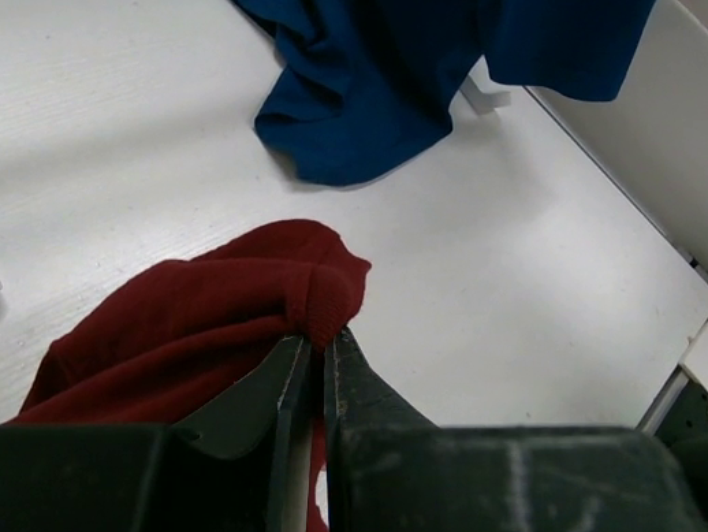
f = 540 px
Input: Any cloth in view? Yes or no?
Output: Yes.
